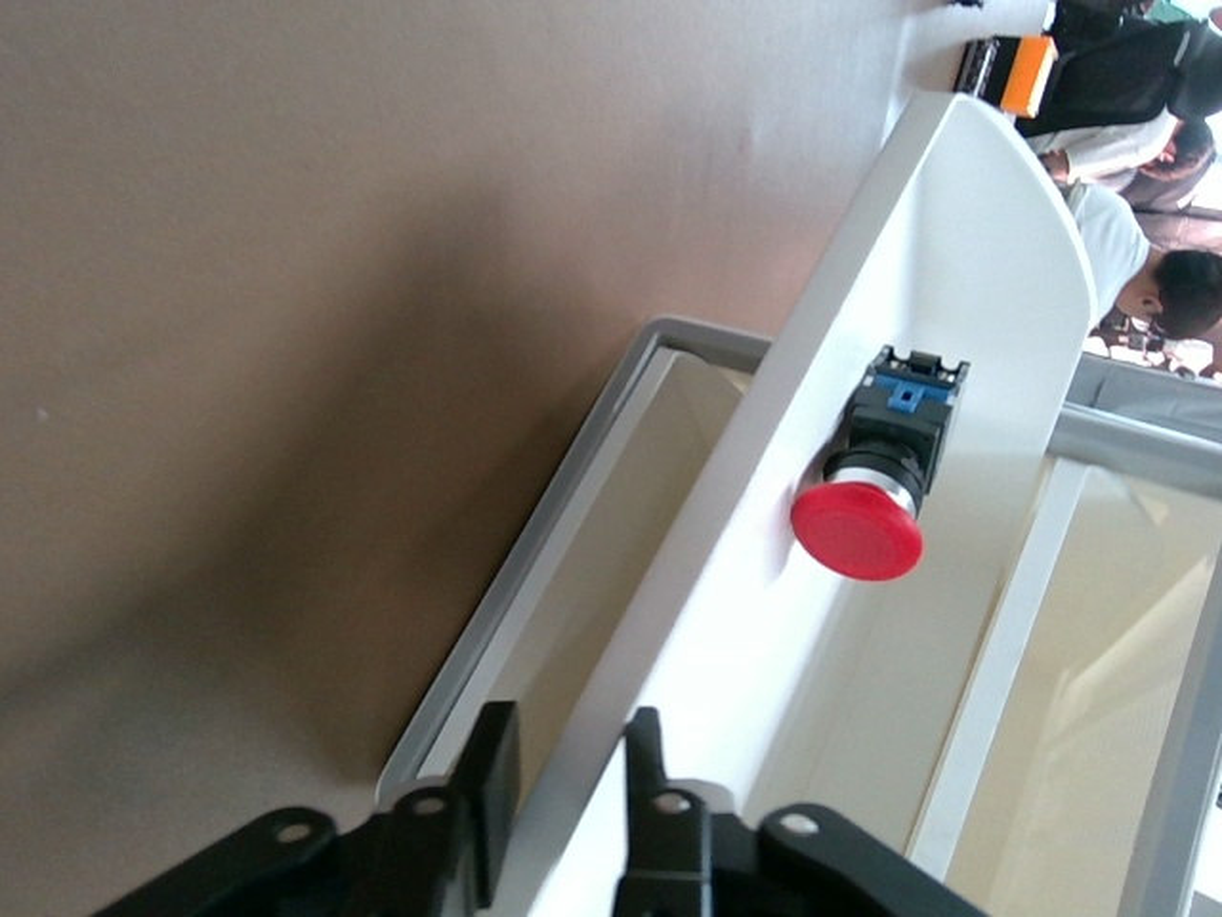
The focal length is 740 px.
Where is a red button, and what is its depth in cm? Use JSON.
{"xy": [850, 526], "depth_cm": 21.4}
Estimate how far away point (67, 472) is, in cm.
18.4
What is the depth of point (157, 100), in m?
0.173
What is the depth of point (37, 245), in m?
0.163
